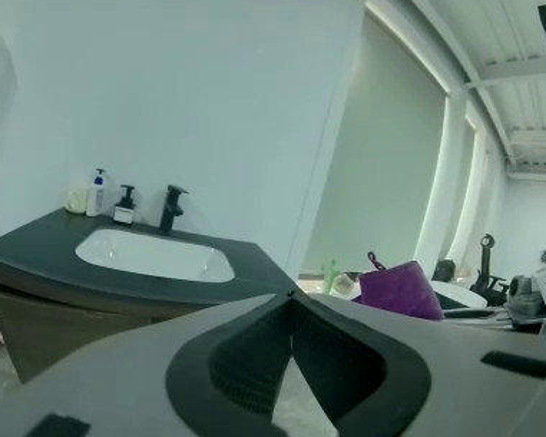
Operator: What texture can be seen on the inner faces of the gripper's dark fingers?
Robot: A fine grid of small bumps
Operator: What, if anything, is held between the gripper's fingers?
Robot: The gripper isn't holding anything.
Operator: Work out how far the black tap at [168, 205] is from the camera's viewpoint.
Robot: 74 centimetres
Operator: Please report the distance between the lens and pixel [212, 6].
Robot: 67 centimetres
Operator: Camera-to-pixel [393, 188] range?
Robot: 163 centimetres
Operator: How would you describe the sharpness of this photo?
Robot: The photo is rather soft and slightly blurry, with little fine detail.
